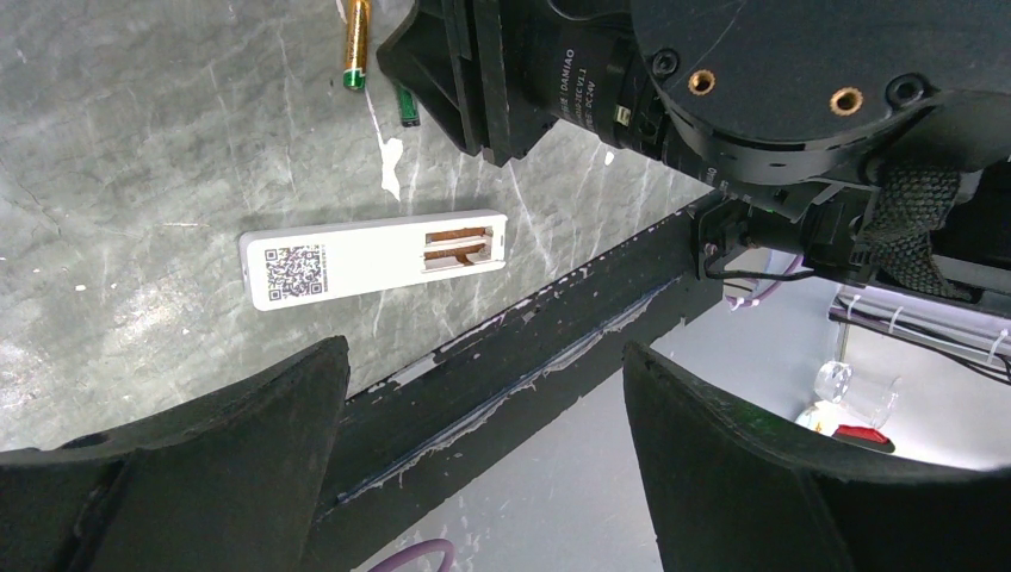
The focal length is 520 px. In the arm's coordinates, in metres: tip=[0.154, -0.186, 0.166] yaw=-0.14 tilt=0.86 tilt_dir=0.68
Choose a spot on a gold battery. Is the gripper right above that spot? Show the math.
Gold battery: pixel (352, 66)
Going straight down, the gripper lands at: (319, 258)
Error right in the picture ~ 0.028 m
Error up in the picture ~ 0.091 m
Picture right, in the arm's axes = (cos(yaw), sin(yaw)) = (cos(-0.14), sin(-0.14)) = (0.990, -0.140)
Picture up, in the arm's axes = (-sin(yaw), cos(yaw)) = (0.140, 0.990)
Move = error right * picture right + error up * picture up = 0.028 * (0.990, -0.140) + 0.091 * (0.140, 0.990) = (0.040, 0.086) m
New position = tip + move = (0.154, -0.186) + (0.040, 0.086) = (0.194, -0.100) m
Distance to move = sqrt(0.040**2 + 0.086**2) = 0.095 m
Lined up (within 0.02 m)? 0.095 >= 0.02, so no
